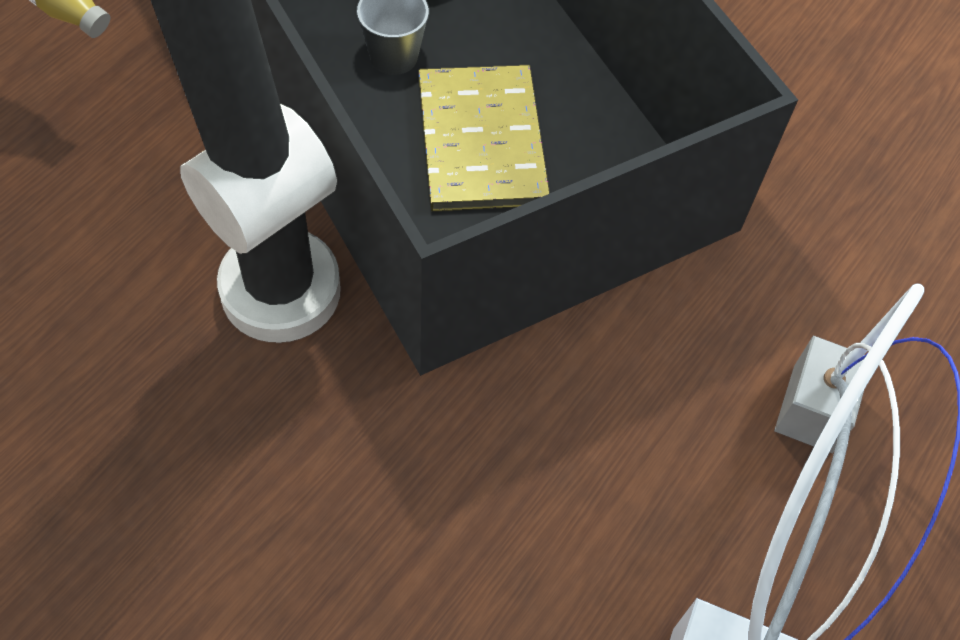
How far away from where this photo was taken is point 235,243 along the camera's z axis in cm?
102.7

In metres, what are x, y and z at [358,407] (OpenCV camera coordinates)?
(-0.121, 0.087, 1.144)

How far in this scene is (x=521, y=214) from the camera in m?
1.00

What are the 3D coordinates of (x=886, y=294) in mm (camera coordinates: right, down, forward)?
(441, -28, 1243)

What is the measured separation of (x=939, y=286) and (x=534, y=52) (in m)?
0.54

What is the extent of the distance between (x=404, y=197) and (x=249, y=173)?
314mm

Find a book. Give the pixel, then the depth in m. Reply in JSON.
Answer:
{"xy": [481, 138], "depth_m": 1.295}

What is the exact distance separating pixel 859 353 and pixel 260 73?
59.7 cm

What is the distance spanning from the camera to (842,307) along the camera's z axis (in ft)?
4.04

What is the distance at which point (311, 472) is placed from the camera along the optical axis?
1107mm

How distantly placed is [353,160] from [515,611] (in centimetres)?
44.0

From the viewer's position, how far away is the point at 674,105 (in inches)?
50.16

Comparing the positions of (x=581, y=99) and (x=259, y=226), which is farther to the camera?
(x=581, y=99)

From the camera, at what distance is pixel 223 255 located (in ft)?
4.02

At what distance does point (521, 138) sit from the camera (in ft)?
4.26

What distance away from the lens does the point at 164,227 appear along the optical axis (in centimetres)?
123.8

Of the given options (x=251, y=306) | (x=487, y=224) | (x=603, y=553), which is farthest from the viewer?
(x=251, y=306)

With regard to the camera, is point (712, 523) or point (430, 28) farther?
point (430, 28)
